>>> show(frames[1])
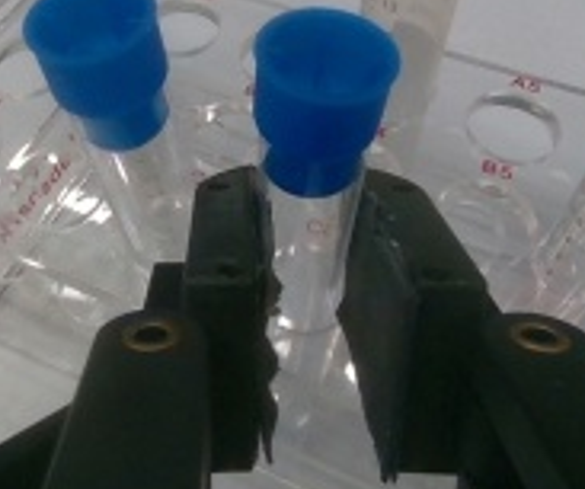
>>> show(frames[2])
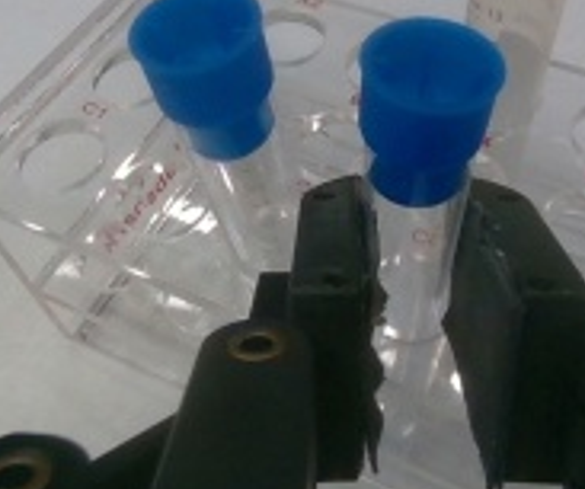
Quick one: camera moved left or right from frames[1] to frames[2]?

Left.

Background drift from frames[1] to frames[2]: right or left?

Right.

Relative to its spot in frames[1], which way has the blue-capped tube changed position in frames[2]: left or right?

Right.

